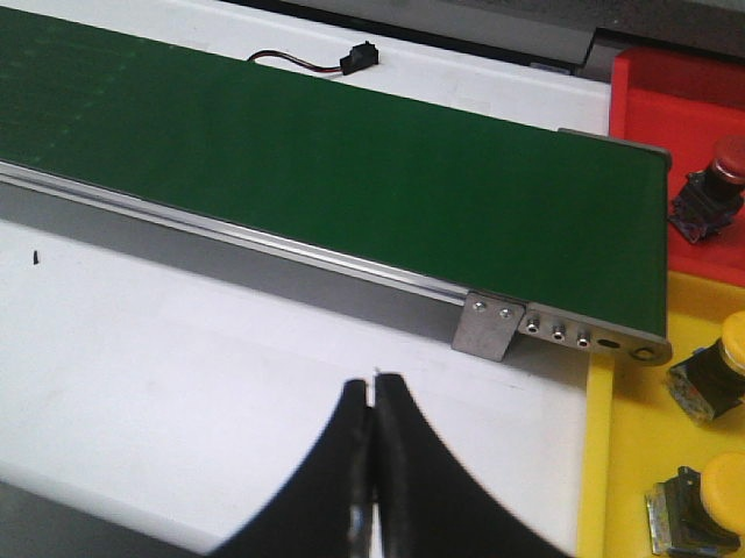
up or down, gripper frame, gripper line to the yellow tray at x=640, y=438, how far
(1) 15cm down (2) 15cm up
Answer: 1
Horizontal alignment with the yellow tray requires moving which way, left or right?
(1) left (2) right
Answer: 2
How far must you still advance to be level with the yellow tray?
(1) 20cm (2) 11cm
Answer: 1
